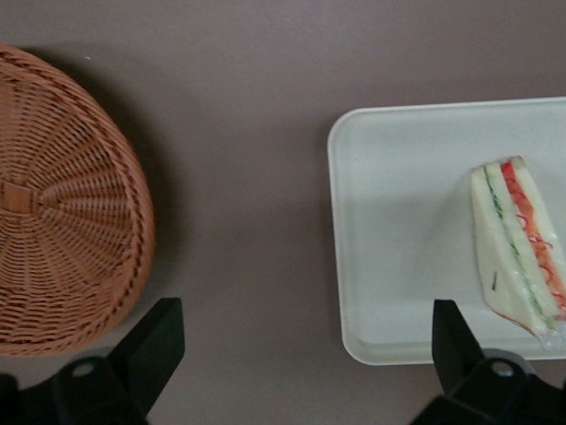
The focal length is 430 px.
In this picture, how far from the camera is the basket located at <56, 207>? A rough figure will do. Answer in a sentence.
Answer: The z-distance from the camera to the basket located at <56, 207> is 40 centimetres.
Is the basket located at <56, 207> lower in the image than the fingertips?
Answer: No.
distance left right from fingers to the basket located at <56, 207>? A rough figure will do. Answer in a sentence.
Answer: The side offset from the fingertips to the basket located at <56, 207> works out to 26 centimetres left.
